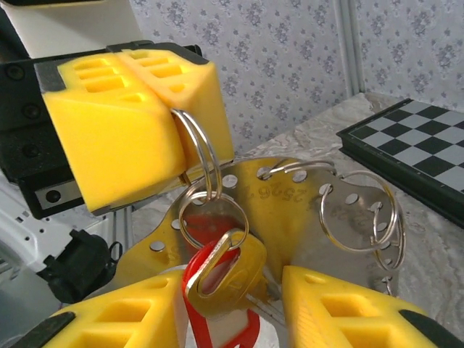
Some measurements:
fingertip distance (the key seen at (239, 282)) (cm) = 0.5
